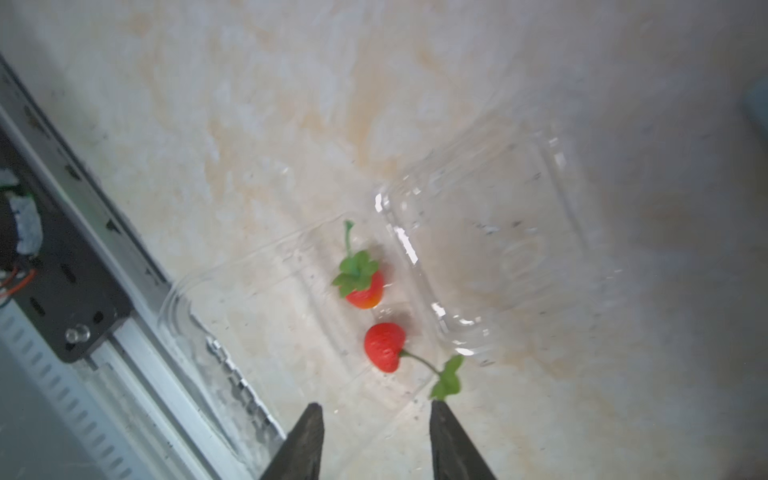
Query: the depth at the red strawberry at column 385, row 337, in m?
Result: 0.16
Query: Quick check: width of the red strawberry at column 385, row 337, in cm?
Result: 2
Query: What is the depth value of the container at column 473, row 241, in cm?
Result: 15
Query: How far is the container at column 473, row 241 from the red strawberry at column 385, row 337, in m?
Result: 0.07
